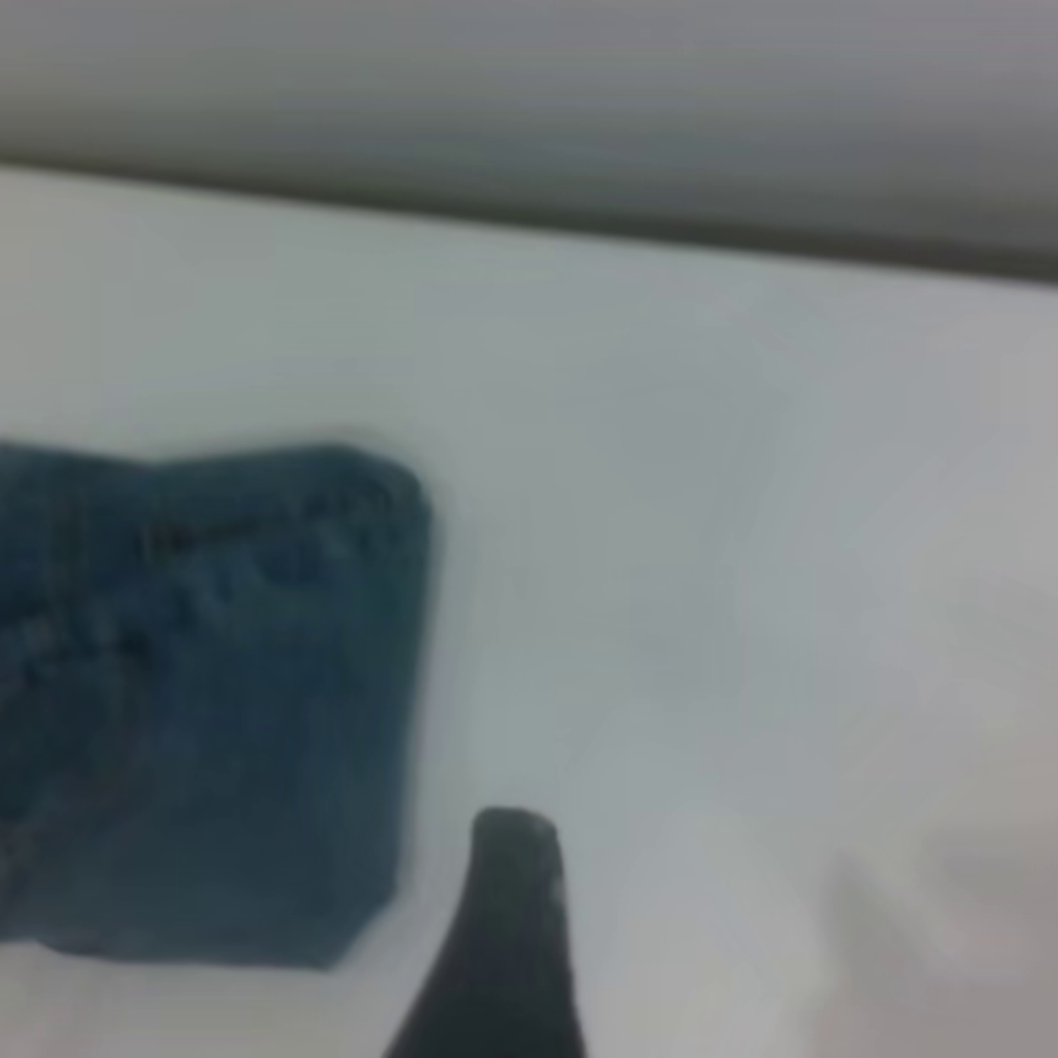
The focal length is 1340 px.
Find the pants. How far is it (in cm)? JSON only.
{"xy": [153, 686], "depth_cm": 57.2}
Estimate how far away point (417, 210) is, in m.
0.71
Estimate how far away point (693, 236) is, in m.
0.67
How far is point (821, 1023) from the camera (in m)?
0.49
